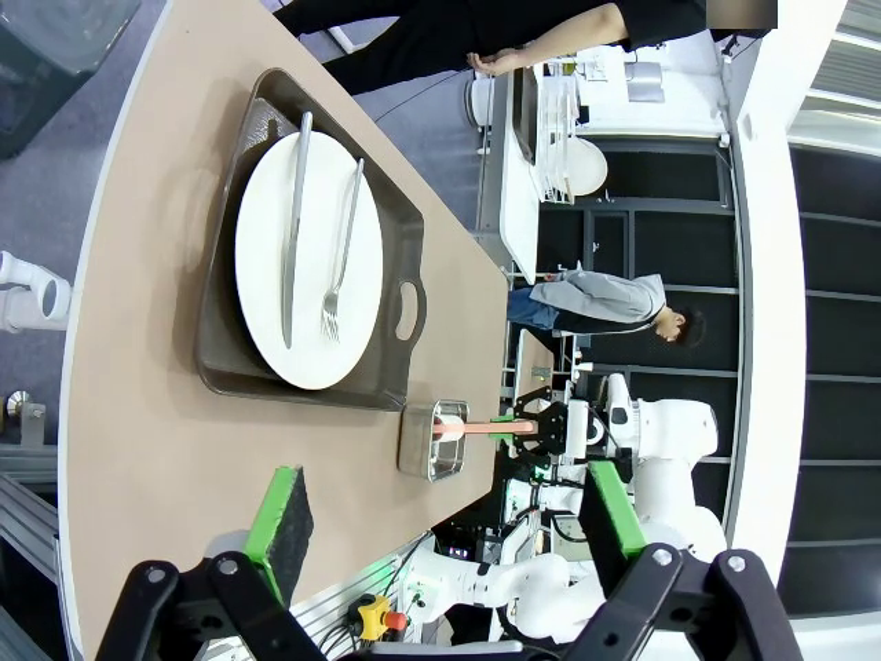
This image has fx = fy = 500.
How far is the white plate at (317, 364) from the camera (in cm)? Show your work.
Actual span: about 23.7 cm
Edges: (309, 148), (309, 389)
Span in pixels = 389 - 148 = 241 px
Distance = focal length * actual span / span in pixels = 500 * 23.7 / 241 = 49.2 cm
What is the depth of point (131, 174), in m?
0.286
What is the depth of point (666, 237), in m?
4.179
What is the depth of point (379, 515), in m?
0.680
